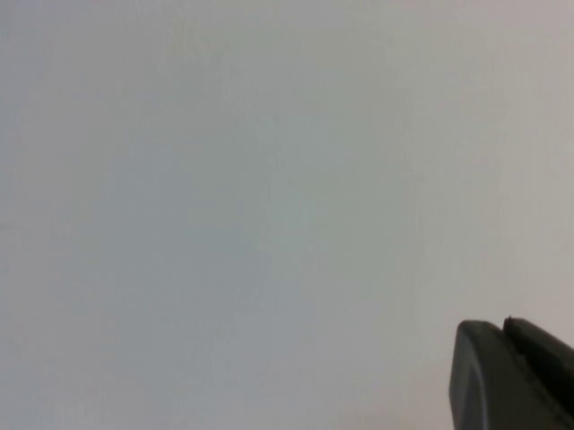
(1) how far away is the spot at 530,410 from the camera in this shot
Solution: 7.9 cm.
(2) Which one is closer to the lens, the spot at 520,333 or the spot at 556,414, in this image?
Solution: The spot at 556,414.
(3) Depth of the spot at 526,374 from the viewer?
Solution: 8.9 cm.
